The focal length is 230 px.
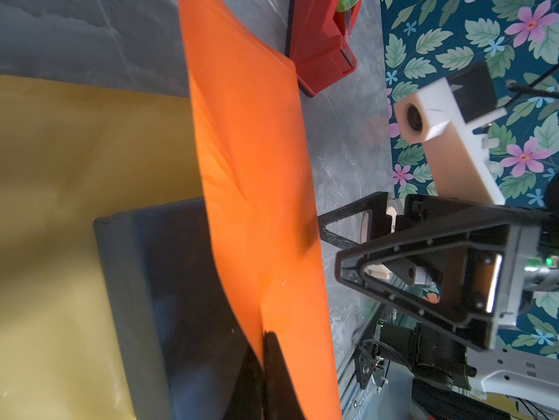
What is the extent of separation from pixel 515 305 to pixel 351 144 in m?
0.337

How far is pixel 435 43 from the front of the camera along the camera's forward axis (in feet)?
1.915

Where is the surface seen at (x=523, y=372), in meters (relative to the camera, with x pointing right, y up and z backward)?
(0.341, -0.212, -0.345)

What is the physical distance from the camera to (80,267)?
12.6 centimetres

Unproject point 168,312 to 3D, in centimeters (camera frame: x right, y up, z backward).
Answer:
(-4.6, -3.9, -9.3)

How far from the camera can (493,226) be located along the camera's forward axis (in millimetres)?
127

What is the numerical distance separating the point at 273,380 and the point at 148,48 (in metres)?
0.198

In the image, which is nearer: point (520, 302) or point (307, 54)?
point (520, 302)

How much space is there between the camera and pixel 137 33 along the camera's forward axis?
0.502ft

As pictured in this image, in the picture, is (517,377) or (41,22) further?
(517,377)

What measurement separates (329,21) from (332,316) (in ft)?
1.170

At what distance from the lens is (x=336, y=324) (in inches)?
14.54

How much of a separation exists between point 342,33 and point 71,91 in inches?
11.12

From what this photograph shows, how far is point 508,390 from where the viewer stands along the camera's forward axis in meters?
0.351

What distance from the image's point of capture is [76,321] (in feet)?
0.405

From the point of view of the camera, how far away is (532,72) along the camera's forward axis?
502mm

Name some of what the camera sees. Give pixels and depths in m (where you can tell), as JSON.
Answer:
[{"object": "red tape dispenser", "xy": [321, 47], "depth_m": 0.257}, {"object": "dark-blue gift box", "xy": [176, 291]}]

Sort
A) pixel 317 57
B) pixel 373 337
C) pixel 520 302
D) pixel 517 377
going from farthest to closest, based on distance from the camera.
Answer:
pixel 373 337 → pixel 517 377 → pixel 317 57 → pixel 520 302
